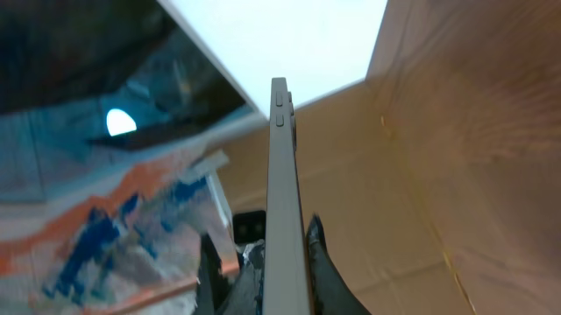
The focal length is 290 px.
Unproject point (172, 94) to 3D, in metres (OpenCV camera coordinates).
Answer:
(-0.259, -0.153, 0.696)

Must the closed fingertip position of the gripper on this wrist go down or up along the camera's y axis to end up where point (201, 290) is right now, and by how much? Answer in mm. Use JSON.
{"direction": "down", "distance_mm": 75}

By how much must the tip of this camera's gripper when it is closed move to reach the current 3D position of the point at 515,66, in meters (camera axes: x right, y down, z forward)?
(0.266, -0.136, 0.219)

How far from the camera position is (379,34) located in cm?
65.1

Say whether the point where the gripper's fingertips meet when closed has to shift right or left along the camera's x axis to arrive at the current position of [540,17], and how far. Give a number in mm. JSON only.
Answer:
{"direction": "right", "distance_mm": 247}

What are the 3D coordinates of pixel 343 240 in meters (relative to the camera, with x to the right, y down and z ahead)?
(0.201, 0.259, 0.874)

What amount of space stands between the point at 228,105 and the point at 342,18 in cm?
40.5

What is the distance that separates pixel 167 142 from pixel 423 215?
856 millimetres

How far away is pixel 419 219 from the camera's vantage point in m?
0.847

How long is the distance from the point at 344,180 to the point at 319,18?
49.5 cm

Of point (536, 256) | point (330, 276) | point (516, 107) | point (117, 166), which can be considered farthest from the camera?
point (117, 166)

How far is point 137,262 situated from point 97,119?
0.526m

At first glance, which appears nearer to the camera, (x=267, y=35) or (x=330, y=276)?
(x=330, y=276)

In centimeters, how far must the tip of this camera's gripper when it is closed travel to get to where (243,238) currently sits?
22.8

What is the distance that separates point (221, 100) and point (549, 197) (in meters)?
0.703

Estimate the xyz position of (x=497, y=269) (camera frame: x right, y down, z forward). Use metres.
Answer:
(0.430, 0.223, 0.552)

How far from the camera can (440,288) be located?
32.03 inches

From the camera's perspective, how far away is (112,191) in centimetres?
101.1

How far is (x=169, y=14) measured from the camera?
469 mm

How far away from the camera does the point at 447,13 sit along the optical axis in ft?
1.278

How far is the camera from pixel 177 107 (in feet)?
2.517

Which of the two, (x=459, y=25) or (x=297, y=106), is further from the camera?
(x=297, y=106)

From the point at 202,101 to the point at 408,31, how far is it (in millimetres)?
522

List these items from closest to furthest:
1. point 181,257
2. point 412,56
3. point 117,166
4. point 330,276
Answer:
point 330,276, point 412,56, point 181,257, point 117,166

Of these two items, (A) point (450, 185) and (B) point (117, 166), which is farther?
(B) point (117, 166)

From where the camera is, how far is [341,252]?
2.857 ft

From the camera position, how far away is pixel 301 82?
83.4cm
